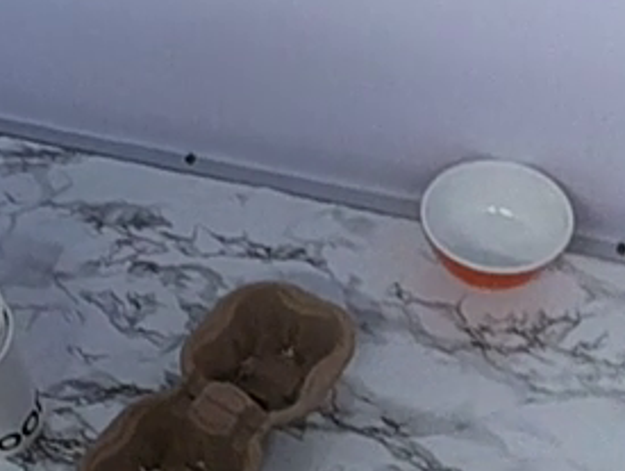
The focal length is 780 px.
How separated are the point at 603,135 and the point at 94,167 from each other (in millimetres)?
467

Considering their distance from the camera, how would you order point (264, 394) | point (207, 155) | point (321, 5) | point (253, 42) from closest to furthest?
point (264, 394)
point (321, 5)
point (253, 42)
point (207, 155)

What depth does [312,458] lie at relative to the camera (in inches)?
20.39

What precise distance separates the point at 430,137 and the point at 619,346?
0.745 ft

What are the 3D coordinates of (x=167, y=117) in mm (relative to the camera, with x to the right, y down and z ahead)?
(-139, -114, 740)

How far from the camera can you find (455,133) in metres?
0.632

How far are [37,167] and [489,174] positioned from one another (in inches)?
17.13

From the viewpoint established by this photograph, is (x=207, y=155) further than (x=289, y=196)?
Yes

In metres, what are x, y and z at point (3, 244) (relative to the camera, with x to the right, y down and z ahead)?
(-0.280, 0.011, 0.675)

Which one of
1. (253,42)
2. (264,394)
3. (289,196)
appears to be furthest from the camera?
(289,196)

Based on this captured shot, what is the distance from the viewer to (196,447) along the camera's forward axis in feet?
1.641

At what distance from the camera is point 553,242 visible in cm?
58.0

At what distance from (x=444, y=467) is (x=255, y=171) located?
337 mm

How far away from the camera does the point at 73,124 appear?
798 mm

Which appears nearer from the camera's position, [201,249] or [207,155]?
[201,249]

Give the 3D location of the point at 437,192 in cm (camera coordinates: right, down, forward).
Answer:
(9.9, -3.3, 61.4)

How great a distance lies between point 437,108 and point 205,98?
0.711 ft

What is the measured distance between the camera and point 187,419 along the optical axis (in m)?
0.496

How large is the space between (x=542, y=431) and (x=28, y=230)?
0.471 m

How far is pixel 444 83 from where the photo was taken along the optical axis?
60.1cm

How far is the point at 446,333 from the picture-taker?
58.3cm

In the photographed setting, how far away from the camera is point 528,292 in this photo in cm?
60.4
